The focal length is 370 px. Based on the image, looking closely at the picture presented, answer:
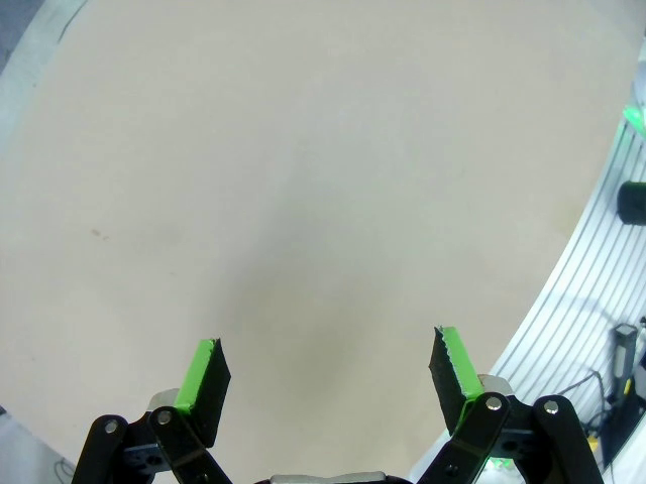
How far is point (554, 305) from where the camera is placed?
49.6cm

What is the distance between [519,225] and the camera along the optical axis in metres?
0.345

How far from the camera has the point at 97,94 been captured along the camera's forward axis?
30.1 centimetres

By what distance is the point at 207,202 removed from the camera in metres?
0.323

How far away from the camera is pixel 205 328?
13.24 inches

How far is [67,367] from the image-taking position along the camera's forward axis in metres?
0.332

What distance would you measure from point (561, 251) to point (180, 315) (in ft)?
1.353

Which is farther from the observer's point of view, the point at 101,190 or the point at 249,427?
the point at 249,427

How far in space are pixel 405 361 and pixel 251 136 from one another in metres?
0.265

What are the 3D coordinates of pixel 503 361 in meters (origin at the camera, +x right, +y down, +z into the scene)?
(0.279, 0.177, 0.501)

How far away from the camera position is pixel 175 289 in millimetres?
330

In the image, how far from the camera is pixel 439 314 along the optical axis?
13.76 inches

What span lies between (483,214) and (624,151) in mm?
417

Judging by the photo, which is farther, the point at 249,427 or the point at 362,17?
the point at 249,427

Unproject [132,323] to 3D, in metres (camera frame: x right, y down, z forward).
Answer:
(-0.192, 0.077, 0.331)

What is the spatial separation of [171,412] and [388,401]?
1.019 feet

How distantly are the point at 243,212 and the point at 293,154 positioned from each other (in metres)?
0.069

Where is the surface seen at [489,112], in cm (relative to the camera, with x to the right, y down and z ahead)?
(16.9, -13.7, 32.9)

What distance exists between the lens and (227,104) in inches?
12.35

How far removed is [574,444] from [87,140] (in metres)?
0.418
